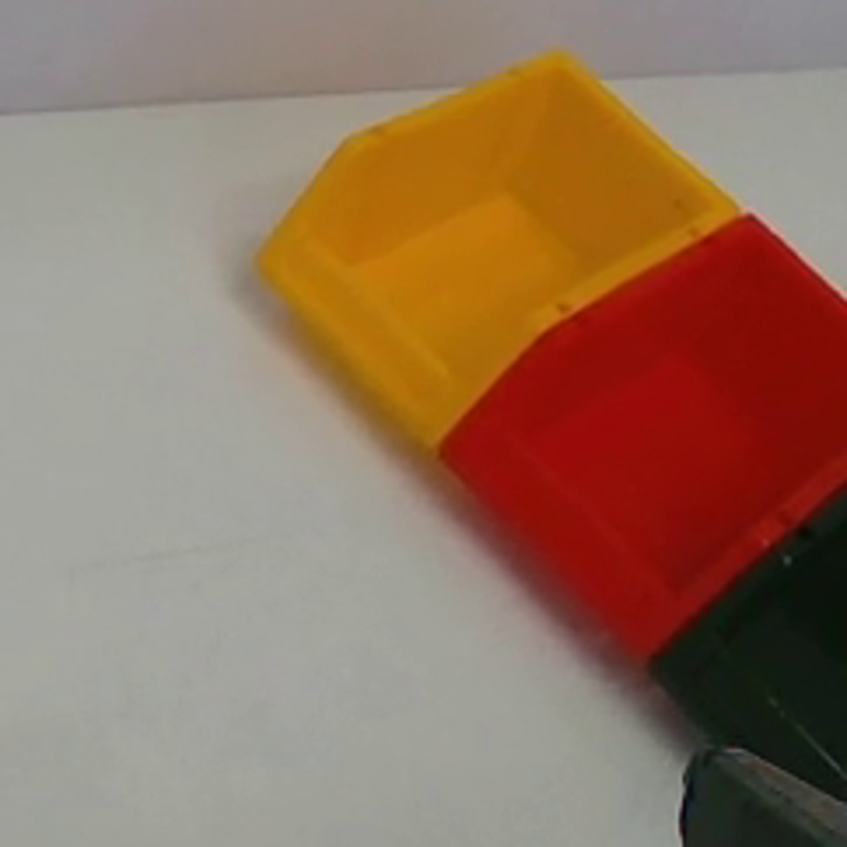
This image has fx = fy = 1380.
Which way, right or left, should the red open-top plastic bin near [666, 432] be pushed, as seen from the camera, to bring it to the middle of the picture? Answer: left
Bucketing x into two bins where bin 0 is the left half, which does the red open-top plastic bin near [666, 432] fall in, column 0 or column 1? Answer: column 1
